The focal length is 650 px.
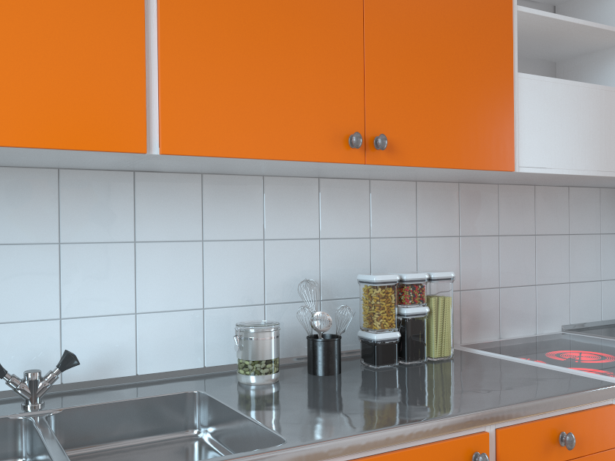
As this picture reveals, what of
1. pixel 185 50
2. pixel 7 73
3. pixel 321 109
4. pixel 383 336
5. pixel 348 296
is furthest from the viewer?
pixel 348 296

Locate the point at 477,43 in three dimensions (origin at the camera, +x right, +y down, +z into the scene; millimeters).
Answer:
(467, -514, 1800)

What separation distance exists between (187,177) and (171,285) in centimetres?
29

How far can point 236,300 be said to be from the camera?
1821 mm

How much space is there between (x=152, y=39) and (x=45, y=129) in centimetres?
30

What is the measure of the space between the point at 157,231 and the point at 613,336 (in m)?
1.65

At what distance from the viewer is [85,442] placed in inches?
56.9

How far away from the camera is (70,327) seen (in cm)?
160

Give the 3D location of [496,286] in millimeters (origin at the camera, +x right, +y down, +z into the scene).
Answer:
(671, 200, 2323)

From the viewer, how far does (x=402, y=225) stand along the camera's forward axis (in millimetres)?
2117

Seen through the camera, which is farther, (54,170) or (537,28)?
(537,28)

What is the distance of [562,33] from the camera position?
2125 mm

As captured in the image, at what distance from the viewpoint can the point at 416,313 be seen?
187cm

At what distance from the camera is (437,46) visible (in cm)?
173

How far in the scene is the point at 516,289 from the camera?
2374mm

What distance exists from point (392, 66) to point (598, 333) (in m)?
1.38

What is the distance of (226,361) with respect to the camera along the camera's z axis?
180cm

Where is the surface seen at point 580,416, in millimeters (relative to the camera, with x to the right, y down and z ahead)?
(638, 436, 1526)

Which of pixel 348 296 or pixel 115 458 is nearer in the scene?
pixel 115 458

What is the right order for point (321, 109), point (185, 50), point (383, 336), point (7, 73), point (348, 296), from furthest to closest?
1. point (348, 296)
2. point (383, 336)
3. point (321, 109)
4. point (185, 50)
5. point (7, 73)

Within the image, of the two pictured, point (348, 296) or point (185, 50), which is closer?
point (185, 50)

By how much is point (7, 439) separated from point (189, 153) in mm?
723

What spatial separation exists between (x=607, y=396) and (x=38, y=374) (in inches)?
52.5
